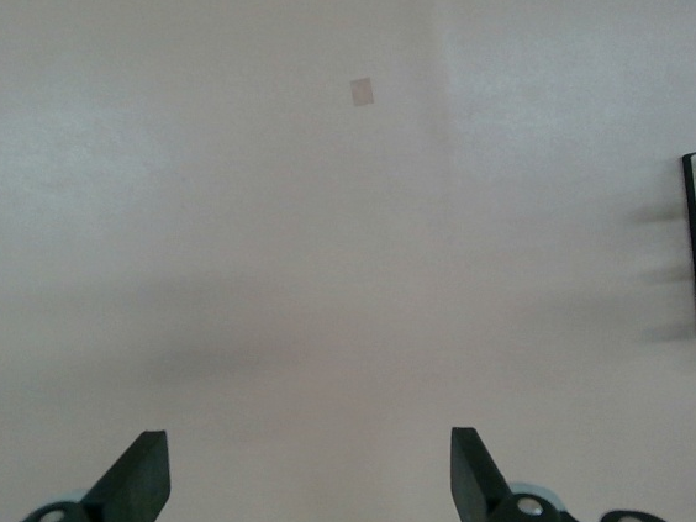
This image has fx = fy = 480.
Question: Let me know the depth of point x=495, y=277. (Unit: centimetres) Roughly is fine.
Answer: About 58 centimetres

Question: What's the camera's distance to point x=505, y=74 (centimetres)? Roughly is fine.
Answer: About 54 centimetres

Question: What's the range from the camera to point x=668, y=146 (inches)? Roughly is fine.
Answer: About 22 inches

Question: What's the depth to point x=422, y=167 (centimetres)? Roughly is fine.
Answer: About 56 centimetres

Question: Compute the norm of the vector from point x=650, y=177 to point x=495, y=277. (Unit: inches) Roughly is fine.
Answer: About 8 inches

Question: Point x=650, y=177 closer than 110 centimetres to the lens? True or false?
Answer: True

